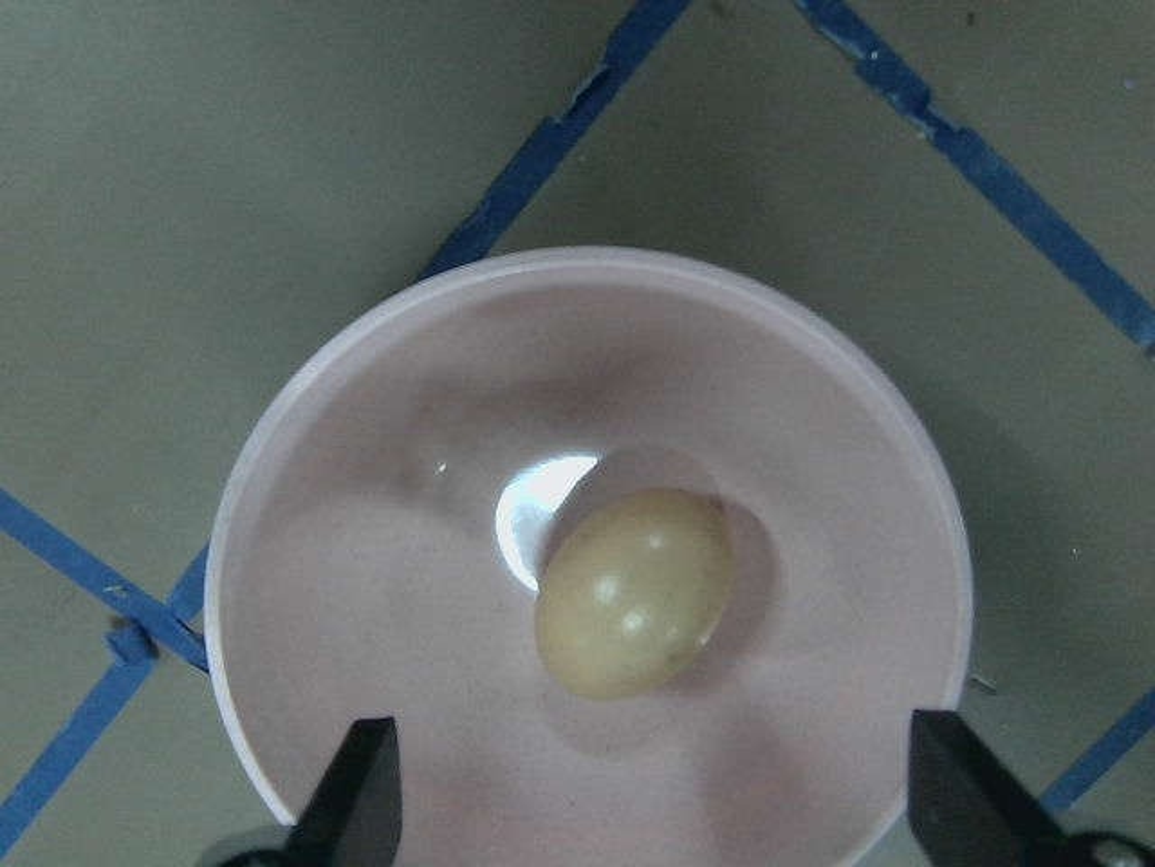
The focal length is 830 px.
What is the position of the egg in inches, measured from the camera along the axes x right, y down, z forward?
0.5, 1.4, 7.6

